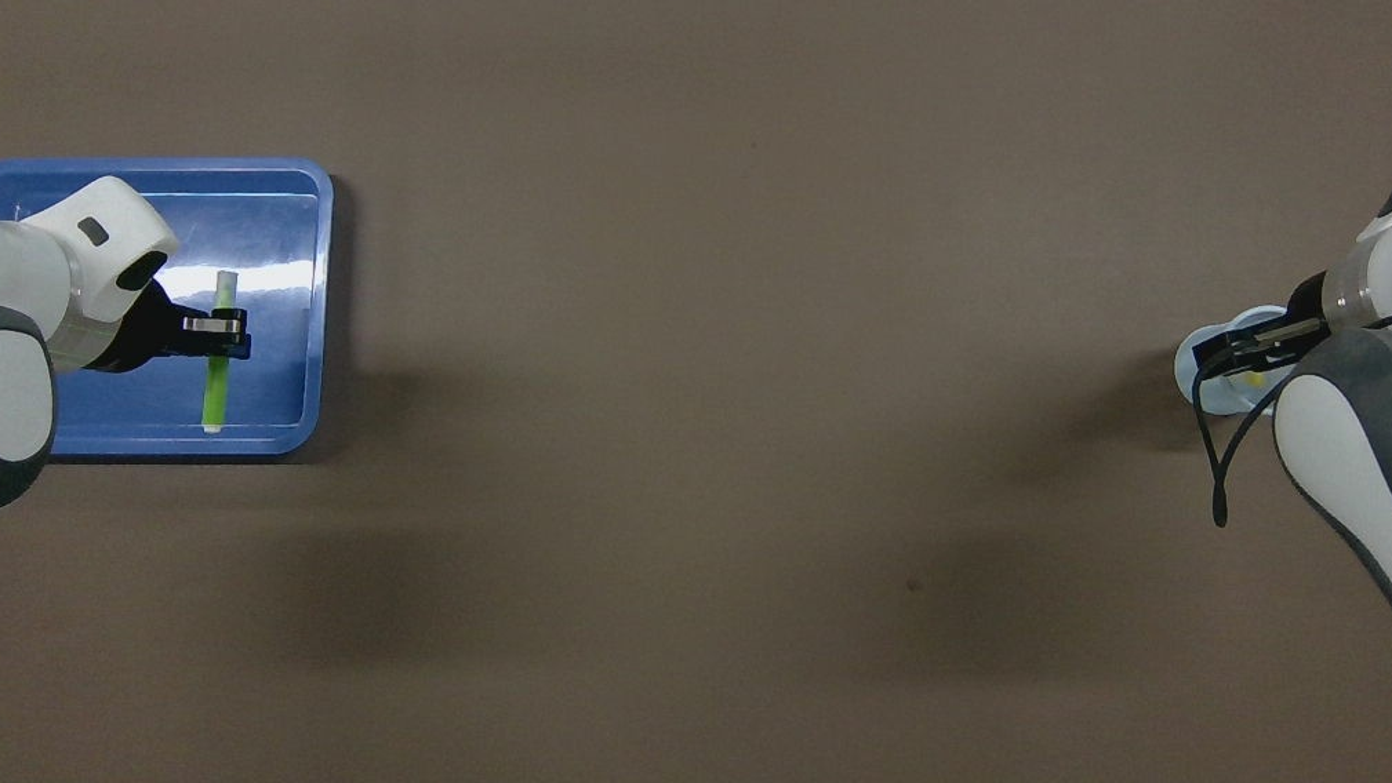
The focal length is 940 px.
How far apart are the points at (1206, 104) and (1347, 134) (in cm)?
13.8
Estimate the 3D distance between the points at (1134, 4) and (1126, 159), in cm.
16.0
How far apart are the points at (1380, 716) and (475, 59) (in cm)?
102.9
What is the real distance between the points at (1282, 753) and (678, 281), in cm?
68.1
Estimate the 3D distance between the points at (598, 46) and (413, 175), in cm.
21.7
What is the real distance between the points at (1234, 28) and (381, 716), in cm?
102.3
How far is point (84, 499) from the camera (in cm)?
84.9
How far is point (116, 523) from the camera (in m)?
0.847
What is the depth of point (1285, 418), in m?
0.498
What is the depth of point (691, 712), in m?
0.829
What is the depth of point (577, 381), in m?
0.875
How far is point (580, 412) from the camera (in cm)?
86.5
